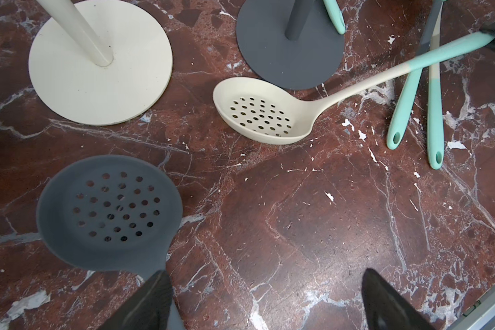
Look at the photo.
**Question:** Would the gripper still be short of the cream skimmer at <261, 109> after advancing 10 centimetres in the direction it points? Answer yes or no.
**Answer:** Yes.

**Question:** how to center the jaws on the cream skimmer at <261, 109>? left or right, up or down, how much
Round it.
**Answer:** 1 centimetre to the left and 2 centimetres up.

